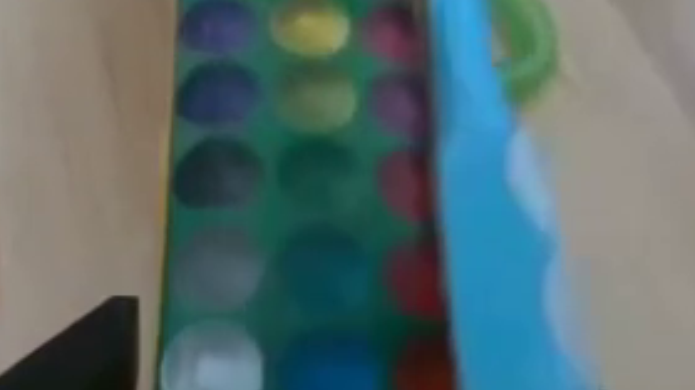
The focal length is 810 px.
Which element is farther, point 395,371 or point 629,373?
point 629,373

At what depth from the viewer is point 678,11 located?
0.221 metres

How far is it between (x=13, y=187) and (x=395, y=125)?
0.129 m

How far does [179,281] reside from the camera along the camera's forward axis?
0.184 ft

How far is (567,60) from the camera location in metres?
0.207

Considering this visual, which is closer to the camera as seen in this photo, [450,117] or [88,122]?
[450,117]

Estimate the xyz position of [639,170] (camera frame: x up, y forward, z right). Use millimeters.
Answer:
(6, 192, 63)

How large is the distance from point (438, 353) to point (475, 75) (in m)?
0.021

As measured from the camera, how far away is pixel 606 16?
0.217 meters

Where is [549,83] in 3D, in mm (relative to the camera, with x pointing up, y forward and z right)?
(27, 202, 47)

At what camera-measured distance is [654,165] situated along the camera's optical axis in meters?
0.193

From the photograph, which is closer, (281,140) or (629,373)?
(281,140)

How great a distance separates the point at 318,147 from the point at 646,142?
5.96 inches

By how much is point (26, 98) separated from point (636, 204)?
0.459 feet

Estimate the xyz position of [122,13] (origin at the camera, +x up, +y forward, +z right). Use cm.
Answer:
(4.6, 19.8, -5.8)

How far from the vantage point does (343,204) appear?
0.060 metres

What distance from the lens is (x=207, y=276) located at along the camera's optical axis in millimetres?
56

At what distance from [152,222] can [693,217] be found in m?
0.116

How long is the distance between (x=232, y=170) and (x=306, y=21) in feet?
0.053

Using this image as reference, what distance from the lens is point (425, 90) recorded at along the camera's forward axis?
0.065 meters

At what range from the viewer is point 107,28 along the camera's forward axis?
0.641ft
